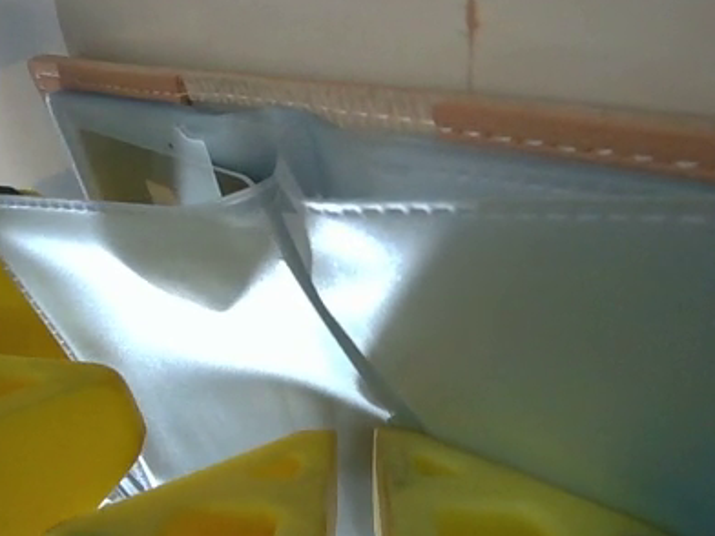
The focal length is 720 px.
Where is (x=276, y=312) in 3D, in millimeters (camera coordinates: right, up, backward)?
(-10, -5, -87)

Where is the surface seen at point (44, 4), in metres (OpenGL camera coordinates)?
(-0.058, 0.048, -0.127)

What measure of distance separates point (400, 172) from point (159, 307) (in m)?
0.045

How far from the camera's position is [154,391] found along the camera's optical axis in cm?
11.3

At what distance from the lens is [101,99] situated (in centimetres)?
11.4

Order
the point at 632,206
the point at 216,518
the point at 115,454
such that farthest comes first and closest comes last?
the point at 115,454 > the point at 216,518 > the point at 632,206

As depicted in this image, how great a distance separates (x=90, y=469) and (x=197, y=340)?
0.072ft

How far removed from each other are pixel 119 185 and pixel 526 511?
82 mm

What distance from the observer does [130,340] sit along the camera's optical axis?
0.106m

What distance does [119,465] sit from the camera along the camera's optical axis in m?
0.100

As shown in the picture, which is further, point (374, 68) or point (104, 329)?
point (104, 329)

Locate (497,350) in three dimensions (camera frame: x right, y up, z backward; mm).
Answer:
(13, -8, -69)

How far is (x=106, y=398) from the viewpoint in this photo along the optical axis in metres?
0.096

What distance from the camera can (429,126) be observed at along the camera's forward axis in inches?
2.60

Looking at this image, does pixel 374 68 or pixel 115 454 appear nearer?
pixel 374 68

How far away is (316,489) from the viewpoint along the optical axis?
0.246 feet

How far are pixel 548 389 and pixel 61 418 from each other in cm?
6.1

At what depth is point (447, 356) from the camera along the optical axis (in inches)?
2.92

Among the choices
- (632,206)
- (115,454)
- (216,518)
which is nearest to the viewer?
(632,206)

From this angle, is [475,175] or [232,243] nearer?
[475,175]

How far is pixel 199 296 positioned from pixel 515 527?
46 millimetres

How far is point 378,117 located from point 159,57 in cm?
4.7

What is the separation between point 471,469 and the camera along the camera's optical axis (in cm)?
7.9
